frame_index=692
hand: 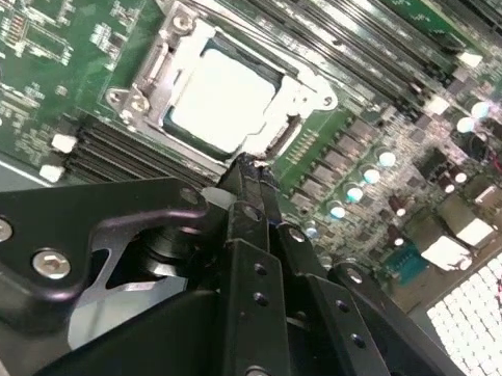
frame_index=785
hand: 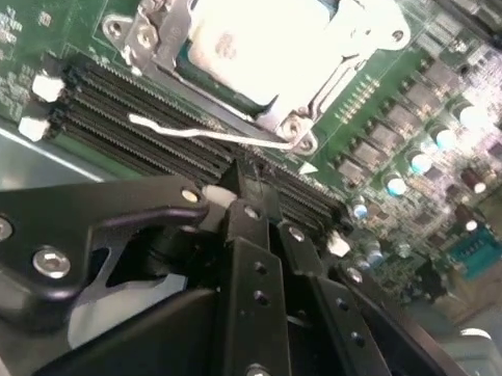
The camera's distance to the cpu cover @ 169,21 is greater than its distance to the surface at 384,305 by 4.4 centimeters.
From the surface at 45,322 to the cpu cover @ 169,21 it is 12.2 centimeters.
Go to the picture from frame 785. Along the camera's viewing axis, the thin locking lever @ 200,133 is 18.4 centimeters out.
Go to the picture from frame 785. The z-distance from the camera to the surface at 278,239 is 12.0 centimeters.
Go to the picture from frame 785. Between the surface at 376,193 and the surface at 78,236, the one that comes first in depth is the surface at 78,236.
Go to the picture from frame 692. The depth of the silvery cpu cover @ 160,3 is 18.8 centimeters.
